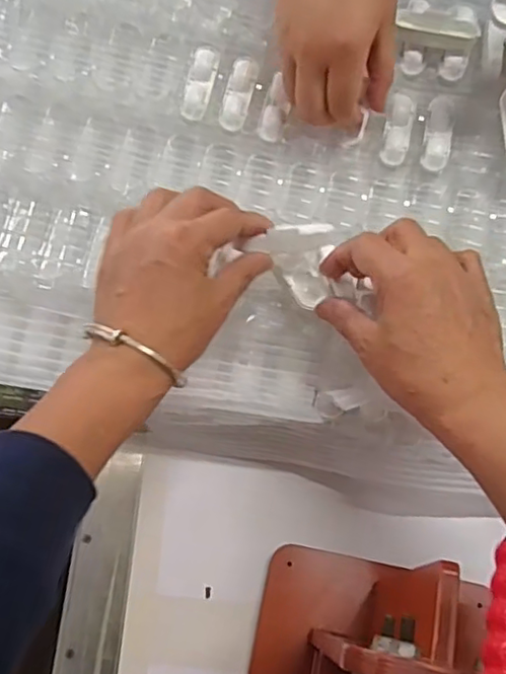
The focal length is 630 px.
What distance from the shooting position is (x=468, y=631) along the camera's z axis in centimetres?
41.3

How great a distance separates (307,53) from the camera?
441mm

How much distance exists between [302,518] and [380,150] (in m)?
0.28

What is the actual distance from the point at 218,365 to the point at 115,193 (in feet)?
0.49

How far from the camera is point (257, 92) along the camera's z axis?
506 millimetres

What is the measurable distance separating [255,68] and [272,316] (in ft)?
0.68

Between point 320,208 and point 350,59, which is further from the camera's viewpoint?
point 320,208

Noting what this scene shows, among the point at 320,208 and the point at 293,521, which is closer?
the point at 293,521

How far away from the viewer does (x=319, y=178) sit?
0.50 m

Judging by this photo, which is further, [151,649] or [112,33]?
[112,33]

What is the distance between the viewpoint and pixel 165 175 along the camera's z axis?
1.617 feet

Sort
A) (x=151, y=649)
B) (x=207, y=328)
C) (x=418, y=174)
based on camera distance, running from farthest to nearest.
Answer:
(x=418, y=174)
(x=151, y=649)
(x=207, y=328)

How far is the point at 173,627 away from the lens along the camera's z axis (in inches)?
16.81

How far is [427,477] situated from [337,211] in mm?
214

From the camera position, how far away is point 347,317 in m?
0.38

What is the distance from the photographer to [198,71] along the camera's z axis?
1.657ft

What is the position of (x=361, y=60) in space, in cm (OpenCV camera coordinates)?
(7.3, -18.5, 44.0)

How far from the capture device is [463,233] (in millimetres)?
472

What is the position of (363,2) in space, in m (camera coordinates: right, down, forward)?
(0.072, -0.217, 0.428)

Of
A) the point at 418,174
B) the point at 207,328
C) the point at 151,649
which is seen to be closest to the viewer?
the point at 207,328

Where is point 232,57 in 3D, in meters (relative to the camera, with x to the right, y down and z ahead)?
(-0.016, -0.217, 0.509)

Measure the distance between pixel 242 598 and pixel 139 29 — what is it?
435mm

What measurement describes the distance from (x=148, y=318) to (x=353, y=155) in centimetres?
24.2
